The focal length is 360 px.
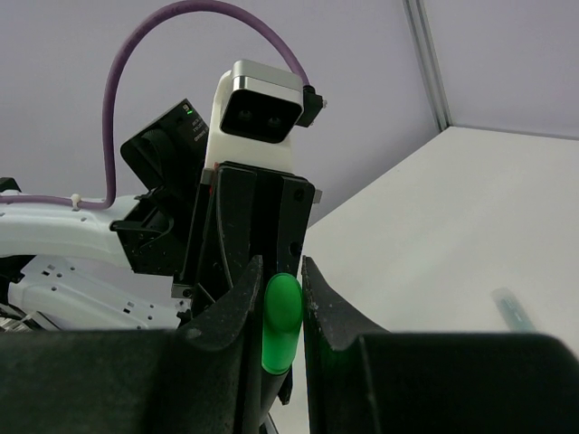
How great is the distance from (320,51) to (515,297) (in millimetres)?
592

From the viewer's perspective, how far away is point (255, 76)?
188 millimetres

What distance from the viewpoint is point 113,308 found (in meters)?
0.432

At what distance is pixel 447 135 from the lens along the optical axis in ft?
2.818

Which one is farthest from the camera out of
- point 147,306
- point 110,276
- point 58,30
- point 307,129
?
point 307,129

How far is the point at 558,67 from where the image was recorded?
24.85 inches

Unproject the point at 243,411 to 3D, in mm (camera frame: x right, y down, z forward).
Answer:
(-8, 37, 67)

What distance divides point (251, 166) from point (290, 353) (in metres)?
0.121

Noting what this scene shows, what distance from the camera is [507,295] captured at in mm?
458

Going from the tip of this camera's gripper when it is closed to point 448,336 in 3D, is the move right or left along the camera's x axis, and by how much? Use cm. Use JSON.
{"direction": "right", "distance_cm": 1.8}

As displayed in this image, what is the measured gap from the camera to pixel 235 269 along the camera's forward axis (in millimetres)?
189

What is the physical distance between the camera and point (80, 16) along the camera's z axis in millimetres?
569

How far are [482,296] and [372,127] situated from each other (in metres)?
0.515

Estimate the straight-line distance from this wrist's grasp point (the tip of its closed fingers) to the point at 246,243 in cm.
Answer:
5.1

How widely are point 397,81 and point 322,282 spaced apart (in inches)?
33.82

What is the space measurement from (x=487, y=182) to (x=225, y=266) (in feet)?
2.052

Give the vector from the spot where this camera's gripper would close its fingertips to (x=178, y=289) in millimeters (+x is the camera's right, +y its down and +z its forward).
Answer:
(-68, 25, 78)

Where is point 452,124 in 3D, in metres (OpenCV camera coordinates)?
(0.435, -0.248, 0.929)

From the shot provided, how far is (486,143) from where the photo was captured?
0.757m

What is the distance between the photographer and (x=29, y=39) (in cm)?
55.2

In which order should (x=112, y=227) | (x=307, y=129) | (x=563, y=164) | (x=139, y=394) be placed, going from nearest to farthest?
(x=139, y=394), (x=112, y=227), (x=563, y=164), (x=307, y=129)

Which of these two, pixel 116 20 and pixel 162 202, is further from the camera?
pixel 116 20

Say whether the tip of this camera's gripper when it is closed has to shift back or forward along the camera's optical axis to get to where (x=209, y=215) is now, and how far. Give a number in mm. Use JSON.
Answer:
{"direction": "forward", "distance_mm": 58}

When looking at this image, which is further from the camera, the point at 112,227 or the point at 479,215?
the point at 479,215

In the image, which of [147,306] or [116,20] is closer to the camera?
[147,306]

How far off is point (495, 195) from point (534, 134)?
0.242m

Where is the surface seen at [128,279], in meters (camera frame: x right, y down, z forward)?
(-0.331, 0.128, 0.735)
